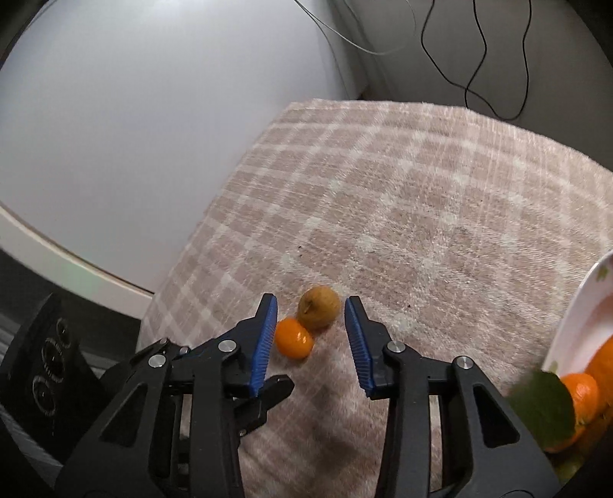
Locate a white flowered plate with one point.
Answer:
(586, 306)

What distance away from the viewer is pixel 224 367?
0.224 ft

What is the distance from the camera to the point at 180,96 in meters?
0.216

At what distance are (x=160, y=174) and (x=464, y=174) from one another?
1.030 feet

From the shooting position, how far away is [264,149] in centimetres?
27.8

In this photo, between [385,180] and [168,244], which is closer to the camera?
[385,180]

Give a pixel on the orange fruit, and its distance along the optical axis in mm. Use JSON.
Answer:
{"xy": [292, 338], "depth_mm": 136}

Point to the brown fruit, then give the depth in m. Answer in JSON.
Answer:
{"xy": [318, 312], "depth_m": 0.137}

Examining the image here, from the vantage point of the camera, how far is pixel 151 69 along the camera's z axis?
6.74 inches

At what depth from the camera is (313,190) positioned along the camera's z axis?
0.207 m

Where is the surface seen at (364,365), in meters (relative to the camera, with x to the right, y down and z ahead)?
(0.020, 0.043, 0.073)

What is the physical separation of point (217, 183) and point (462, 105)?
0.496 metres

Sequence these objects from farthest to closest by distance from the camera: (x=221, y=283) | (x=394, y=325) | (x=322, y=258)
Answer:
(x=221, y=283)
(x=322, y=258)
(x=394, y=325)

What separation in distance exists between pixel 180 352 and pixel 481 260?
207mm

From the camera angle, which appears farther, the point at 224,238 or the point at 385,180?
the point at 224,238

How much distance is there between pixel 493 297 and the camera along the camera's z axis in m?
0.107

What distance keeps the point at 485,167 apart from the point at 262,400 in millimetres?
219

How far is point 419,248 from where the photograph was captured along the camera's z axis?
143mm

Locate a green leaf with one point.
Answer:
[543,406]

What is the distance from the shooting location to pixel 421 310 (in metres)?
0.126

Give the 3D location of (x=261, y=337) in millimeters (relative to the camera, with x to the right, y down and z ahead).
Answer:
(-18, 37, 85)
